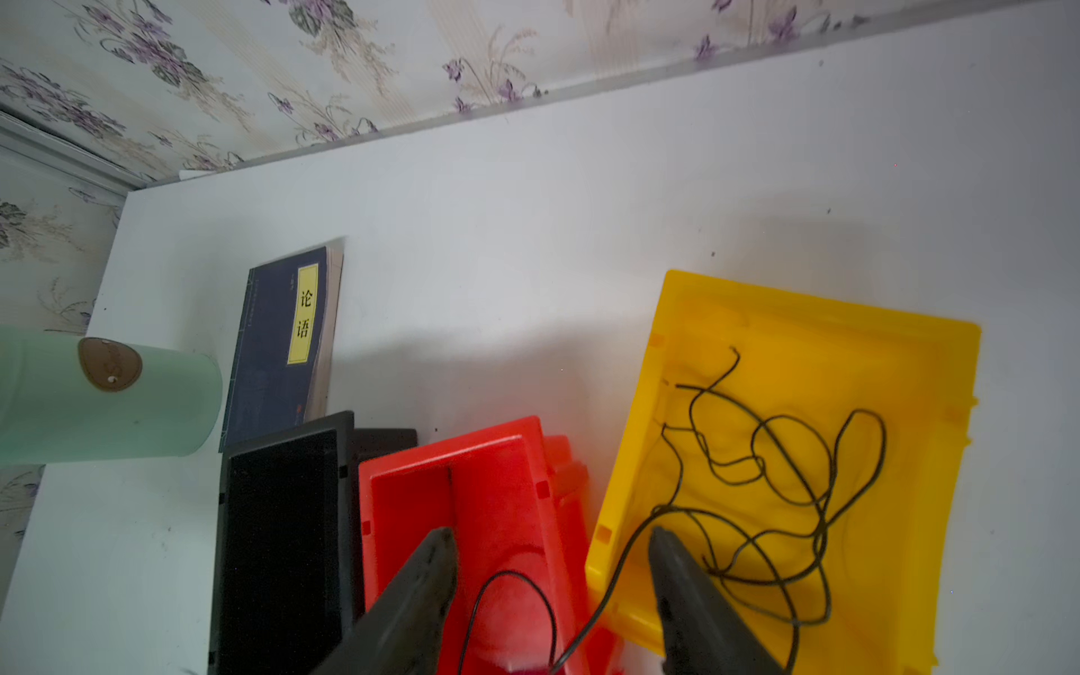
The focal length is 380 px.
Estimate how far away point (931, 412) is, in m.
0.15
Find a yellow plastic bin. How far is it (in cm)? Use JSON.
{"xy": [913, 387], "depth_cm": 16.2}
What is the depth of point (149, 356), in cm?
36.3
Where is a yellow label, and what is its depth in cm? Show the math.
Pixel: (309, 273)
Edge pixels: (298, 363), (309, 265)
Span in the image = sqrt((309 - 298)^2 + (363 - 265)^2) = 99 px
True span: about 9.2 cm
Distance from the camera = focal length * true span / span in the image = 380 * 9.2 / 99 = 35.3 cm
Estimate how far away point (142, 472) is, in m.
0.43
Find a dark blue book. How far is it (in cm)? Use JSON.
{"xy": [279, 383], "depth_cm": 36.2}
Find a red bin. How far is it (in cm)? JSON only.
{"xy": [496, 484], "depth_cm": 27.4}
